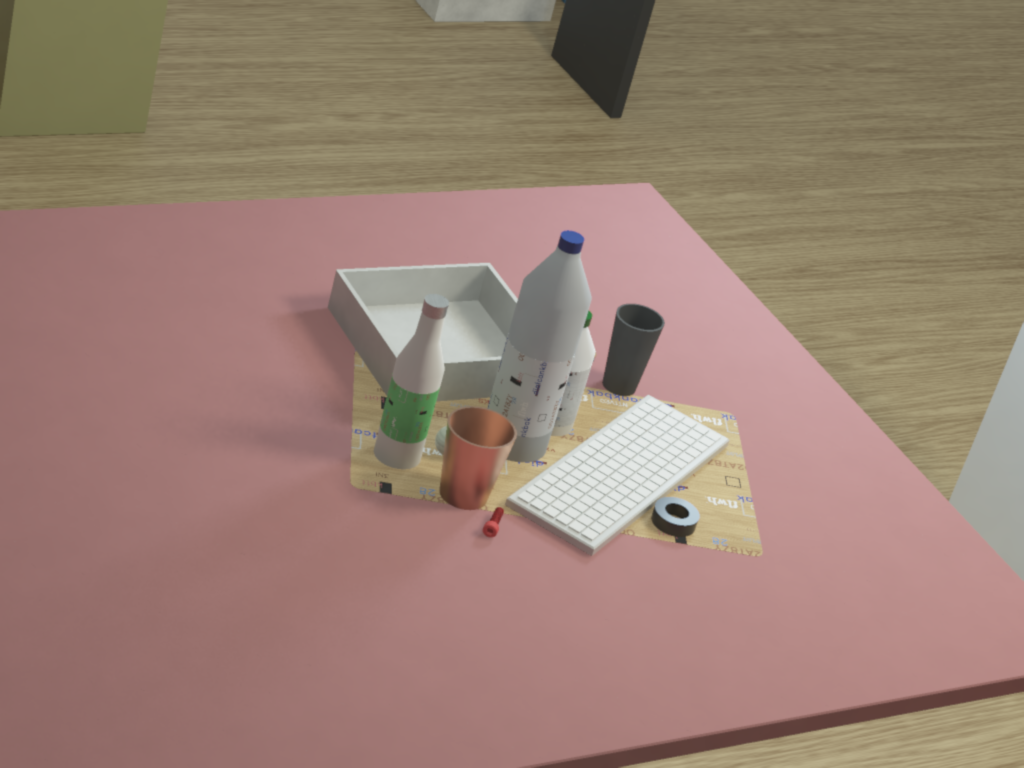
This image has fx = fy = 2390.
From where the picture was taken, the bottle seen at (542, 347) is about 2.9m away.
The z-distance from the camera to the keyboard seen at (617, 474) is 3.0m.
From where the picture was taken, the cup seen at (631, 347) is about 3.2m away.
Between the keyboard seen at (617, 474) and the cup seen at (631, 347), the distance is 0.2m.
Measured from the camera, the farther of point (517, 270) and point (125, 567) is point (517, 270).
